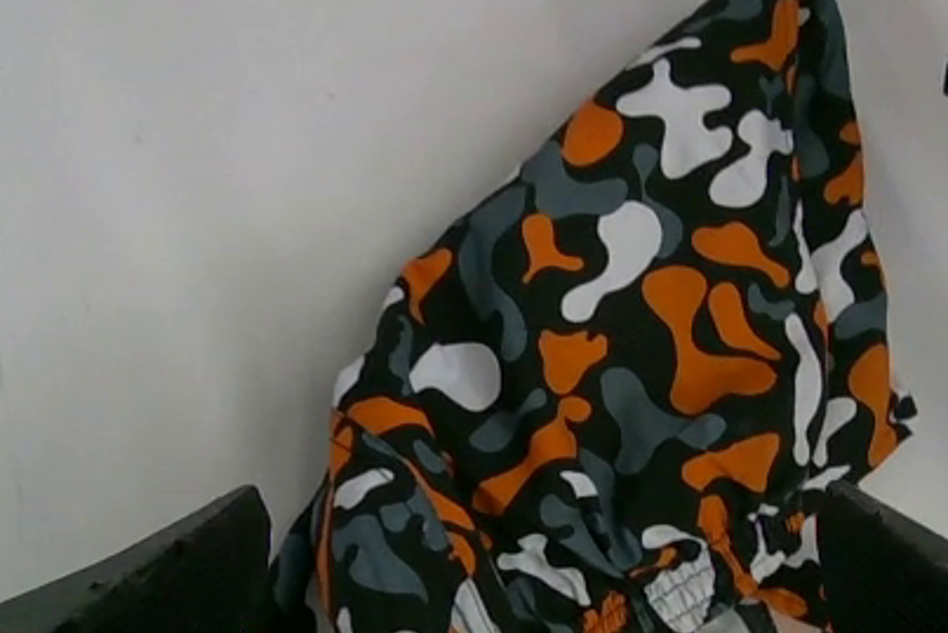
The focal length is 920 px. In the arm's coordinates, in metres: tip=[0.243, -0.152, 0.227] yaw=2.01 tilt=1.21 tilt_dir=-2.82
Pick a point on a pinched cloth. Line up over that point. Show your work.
Pinched cloth: pixel (605, 401)
Where the gripper would land: (400, 577)
Error right in the picture ≈ 0.086 m
Error up in the picture ≈ 0.077 m
Picture right, in the arm's axes = (cos(yaw), sin(yaw)) = (cos(2.01), sin(2.01)) = (-0.425, 0.905)
Picture up, in the arm's axes = (-sin(yaw), cos(yaw)) = (-0.905, -0.425)
Move = error right · picture right + error up · picture up = 0.086 · (-0.425, 0.905) + 0.077 · (-0.905, -0.425) = (-0.106, 0.045) m
Target = tip + move = (0.243, -0.152) + (-0.106, 0.045) = (0.137, -0.107) m
Length of the move = √((-0.106)² + 0.045²) = 0.115 m
Lined up before the move (within 0.02 m)? 0.115 ≥ 0.02, so no
